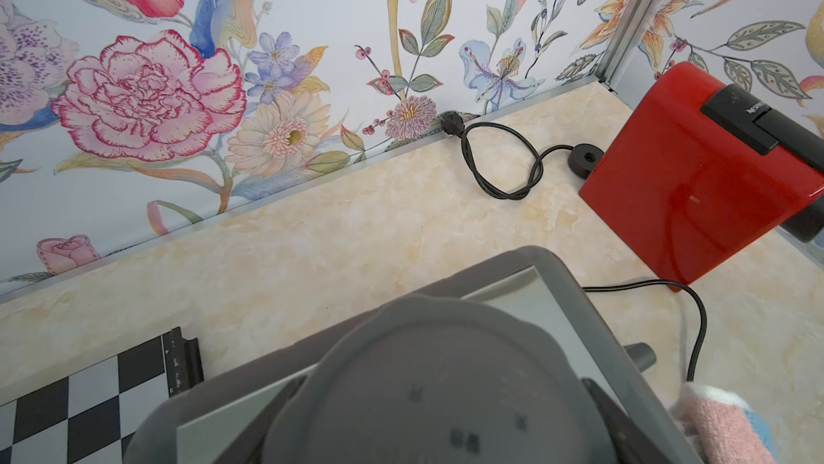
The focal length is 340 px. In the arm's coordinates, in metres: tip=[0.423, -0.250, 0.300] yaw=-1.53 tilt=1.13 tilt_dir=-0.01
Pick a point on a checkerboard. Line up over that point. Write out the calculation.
Checkerboard: at (45, 448)
Going straight down, the gripper lands at: (413, 460)
Error right in the image: about -0.297 m
Error up in the image: about 0.005 m
Image right, in the arm's axes = (cos(yaw), sin(yaw)) = (cos(-1.53), sin(-1.53)) = (0.041, -0.999)
Image up, in the arm's axes = (-sin(yaw), cos(yaw)) = (0.999, 0.041)
Move = error right * image right + error up * image up = -0.297 * (0.041, -0.999) + 0.005 * (0.999, 0.041) = (-0.007, 0.297) m
New position = tip + move = (0.423, -0.250) + (-0.007, 0.297) = (0.416, 0.047) m
Length of the move = sqrt((-0.007)^2 + 0.297^2) = 0.297 m
Lined up before moving (within 0.02 m)? 0.297 >= 0.02, so no
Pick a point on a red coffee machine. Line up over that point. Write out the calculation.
Red coffee machine: at (709, 171)
Going straight down, the gripper lands at: (413, 460)
Error right in the image: about 0.301 m
Error up in the image: about 0.233 m
Image right, in the arm's axes = (cos(yaw), sin(yaw)) = (cos(-1.53), sin(-1.53)) = (0.041, -0.999)
Image up, in the arm's axes = (-sin(yaw), cos(yaw)) = (0.999, 0.041)
Move = error right * image right + error up * image up = 0.301 * (0.041, -0.999) + 0.233 * (0.999, 0.041) = (0.245, -0.291) m
New position = tip + move = (0.423, -0.250) + (0.245, -0.291) = (0.668, -0.541) m
Length of the move = sqrt(0.245^2 + (-0.291)^2) = 0.380 m
Lined up before moving (within 0.02 m)? 0.380 >= 0.02, so no
